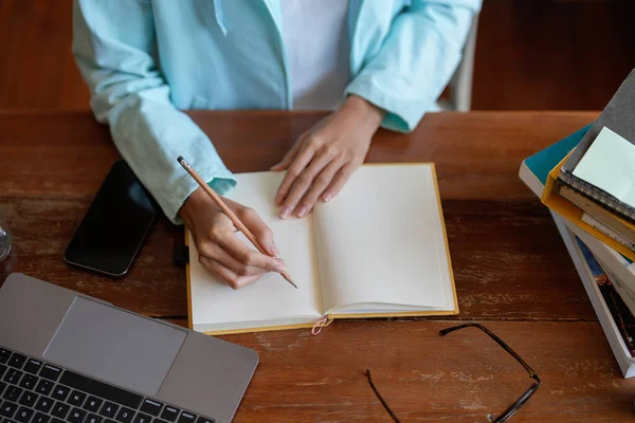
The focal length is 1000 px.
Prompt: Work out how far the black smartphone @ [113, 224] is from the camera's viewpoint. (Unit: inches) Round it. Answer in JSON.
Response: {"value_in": 45}

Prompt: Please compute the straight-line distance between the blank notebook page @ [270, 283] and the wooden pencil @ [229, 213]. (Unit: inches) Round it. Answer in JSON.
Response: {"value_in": 4}

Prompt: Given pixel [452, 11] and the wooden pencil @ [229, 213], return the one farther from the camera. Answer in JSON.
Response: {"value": "pixel [452, 11]"}

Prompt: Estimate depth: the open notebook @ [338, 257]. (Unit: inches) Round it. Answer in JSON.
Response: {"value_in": 44}

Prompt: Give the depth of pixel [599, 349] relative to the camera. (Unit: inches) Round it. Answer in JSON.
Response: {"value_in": 42}

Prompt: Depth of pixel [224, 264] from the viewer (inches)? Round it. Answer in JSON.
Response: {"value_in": 43}

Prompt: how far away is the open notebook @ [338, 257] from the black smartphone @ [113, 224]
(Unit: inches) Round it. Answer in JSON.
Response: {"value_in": 10}

